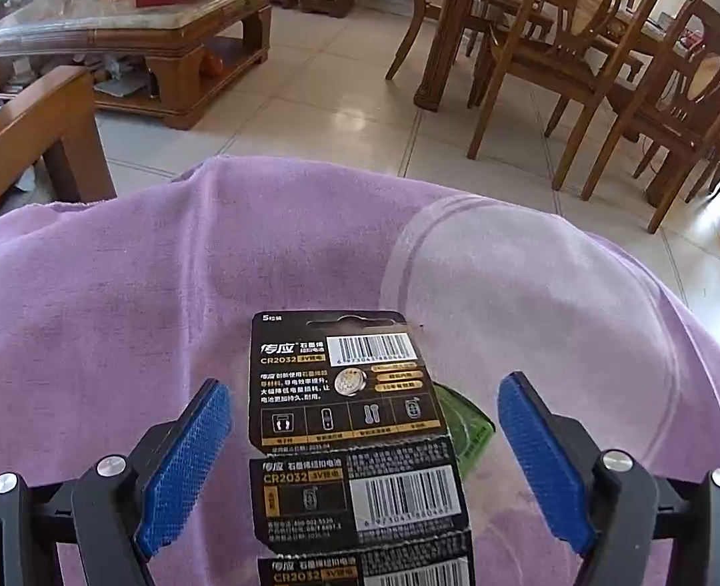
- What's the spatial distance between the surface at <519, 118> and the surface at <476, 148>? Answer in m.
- 0.60 metres
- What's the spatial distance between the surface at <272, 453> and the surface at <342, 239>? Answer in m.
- 0.10 metres
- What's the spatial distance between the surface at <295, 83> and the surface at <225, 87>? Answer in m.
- 0.32 metres
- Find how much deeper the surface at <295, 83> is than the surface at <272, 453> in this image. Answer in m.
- 1.59 metres
